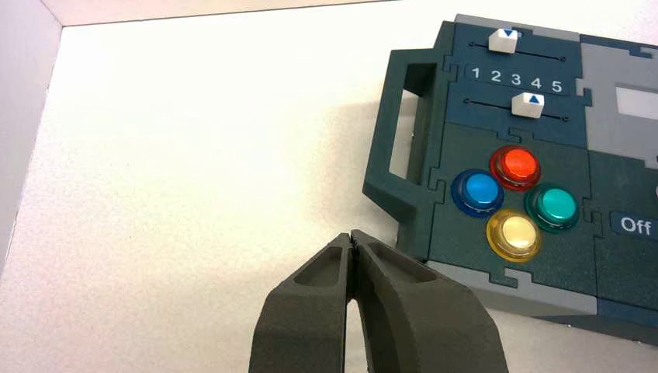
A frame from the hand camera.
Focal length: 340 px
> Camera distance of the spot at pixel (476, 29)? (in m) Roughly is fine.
0.27
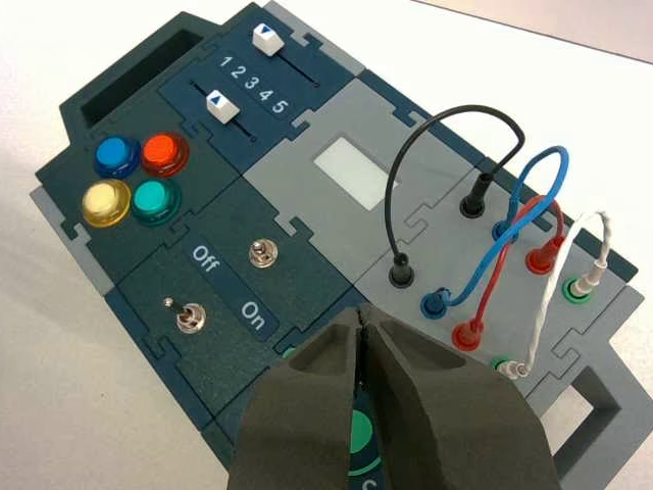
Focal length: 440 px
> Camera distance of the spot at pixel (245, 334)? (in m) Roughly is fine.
0.23
